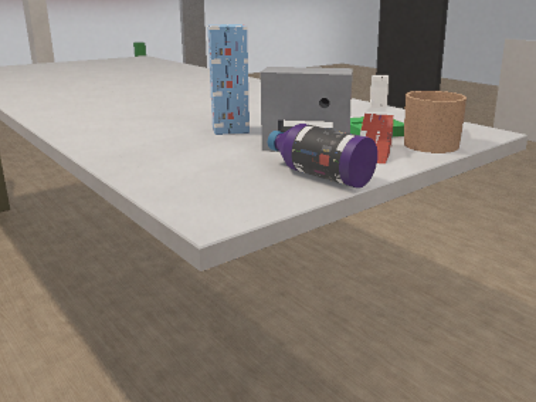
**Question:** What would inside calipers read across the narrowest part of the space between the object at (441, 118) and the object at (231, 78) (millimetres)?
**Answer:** 282 millimeters

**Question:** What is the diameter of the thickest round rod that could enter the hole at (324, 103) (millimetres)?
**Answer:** 17 millimeters

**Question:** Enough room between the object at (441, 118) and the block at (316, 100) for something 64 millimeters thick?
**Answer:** yep

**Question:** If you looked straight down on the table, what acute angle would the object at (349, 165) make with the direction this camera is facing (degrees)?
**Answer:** 45 degrees

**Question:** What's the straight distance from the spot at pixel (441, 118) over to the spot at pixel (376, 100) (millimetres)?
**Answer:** 364 millimeters

